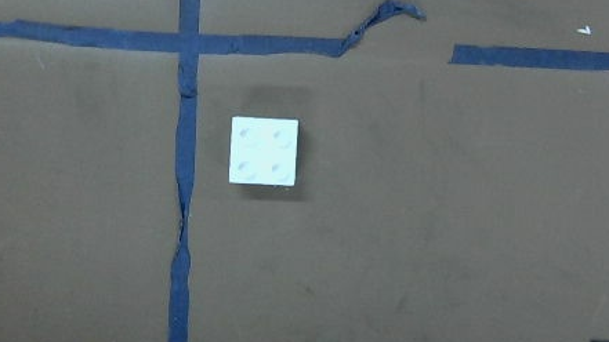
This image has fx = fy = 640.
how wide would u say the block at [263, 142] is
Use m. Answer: 0.031 metres
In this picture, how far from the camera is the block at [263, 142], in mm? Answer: 311 millimetres
